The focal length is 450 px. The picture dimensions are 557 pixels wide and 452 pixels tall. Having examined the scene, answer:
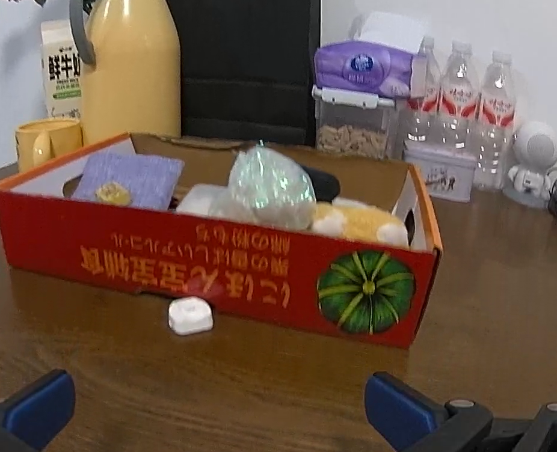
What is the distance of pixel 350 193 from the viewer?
480 mm

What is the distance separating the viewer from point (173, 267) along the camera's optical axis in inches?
11.37

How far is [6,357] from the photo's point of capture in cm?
22.9

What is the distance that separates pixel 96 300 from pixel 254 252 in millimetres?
124

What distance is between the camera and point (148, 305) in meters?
0.30

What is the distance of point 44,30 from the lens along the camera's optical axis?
0.60 m

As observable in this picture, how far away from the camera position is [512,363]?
267 millimetres

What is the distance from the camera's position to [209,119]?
66.8 cm

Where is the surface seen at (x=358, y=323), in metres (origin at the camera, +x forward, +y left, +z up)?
(0.274, -0.051, -0.060)

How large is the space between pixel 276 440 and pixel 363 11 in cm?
65.9

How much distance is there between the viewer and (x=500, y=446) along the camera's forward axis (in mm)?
77

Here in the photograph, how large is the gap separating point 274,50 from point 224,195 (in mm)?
410

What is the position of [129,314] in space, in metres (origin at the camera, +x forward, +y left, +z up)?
(0.286, 0.100, -0.059)

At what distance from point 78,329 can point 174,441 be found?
116mm

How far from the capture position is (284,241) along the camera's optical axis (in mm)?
263

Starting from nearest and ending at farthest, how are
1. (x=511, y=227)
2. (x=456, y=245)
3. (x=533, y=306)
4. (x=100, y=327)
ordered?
1. (x=100, y=327)
2. (x=533, y=306)
3. (x=456, y=245)
4. (x=511, y=227)

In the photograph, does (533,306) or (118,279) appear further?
(533,306)

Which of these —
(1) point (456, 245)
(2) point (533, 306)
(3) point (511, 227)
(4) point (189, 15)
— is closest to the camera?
(2) point (533, 306)

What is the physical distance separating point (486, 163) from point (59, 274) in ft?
2.04

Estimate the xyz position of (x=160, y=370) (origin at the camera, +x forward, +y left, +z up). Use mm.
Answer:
(239, 67, -82)

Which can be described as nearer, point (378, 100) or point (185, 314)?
point (185, 314)

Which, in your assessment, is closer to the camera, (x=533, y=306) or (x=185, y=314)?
(x=185, y=314)

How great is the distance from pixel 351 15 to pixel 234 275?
55.8 cm
